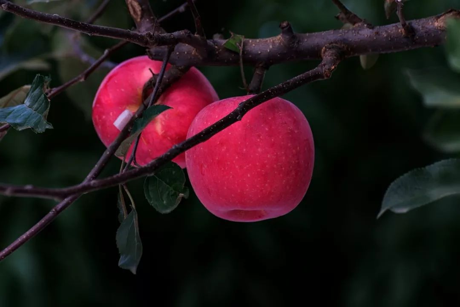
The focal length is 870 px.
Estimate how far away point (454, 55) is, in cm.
47.9
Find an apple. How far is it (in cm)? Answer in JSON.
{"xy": [251, 161], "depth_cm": 55.4}
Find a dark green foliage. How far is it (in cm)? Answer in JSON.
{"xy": [166, 187], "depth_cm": 52.1}
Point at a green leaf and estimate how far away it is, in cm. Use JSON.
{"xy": [129, 242], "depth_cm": 51.3}
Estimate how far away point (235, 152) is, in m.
0.556
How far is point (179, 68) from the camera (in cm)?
60.3
